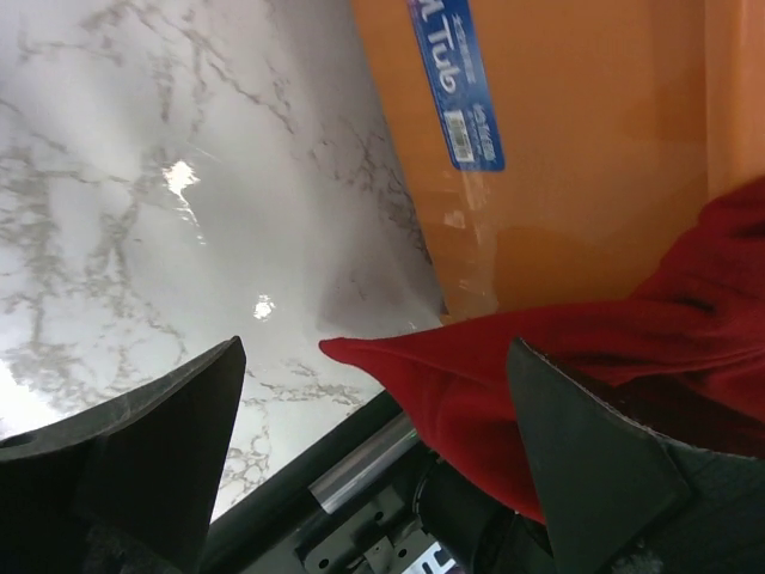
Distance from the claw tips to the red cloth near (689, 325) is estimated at 8.5 cm.
